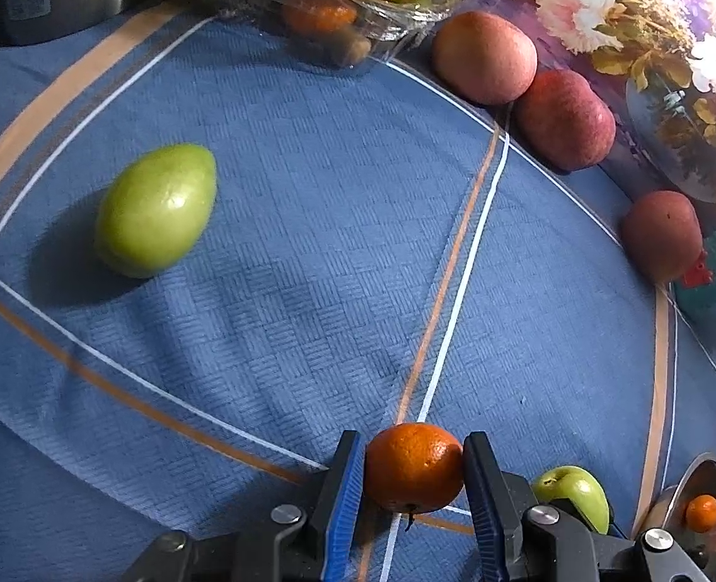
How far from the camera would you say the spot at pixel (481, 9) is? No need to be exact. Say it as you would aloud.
twenty-two centimetres
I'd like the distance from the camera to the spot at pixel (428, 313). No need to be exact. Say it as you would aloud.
seventeen centimetres
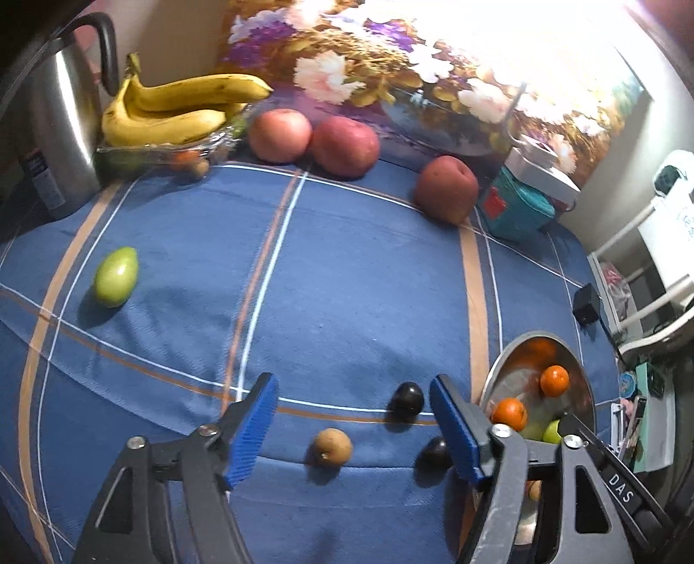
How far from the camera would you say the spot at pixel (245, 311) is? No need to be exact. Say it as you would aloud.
nineteen centimetres
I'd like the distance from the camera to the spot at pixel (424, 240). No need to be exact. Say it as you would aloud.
twenty-eight centimetres
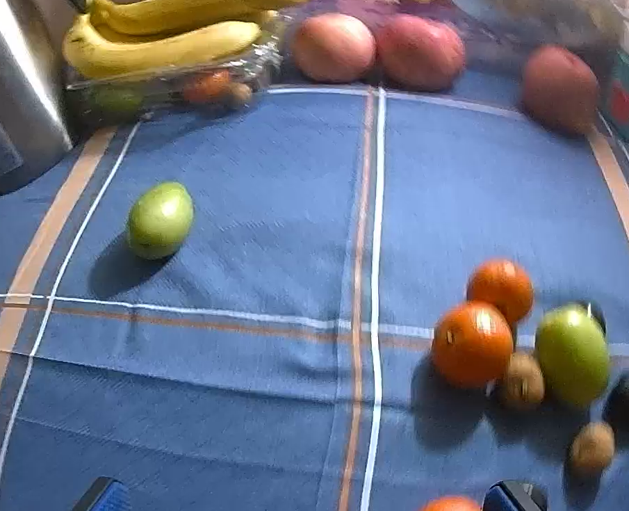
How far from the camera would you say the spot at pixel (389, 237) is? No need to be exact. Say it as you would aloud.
twenty-six centimetres
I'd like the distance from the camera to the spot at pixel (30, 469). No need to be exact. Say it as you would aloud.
seventeen centimetres
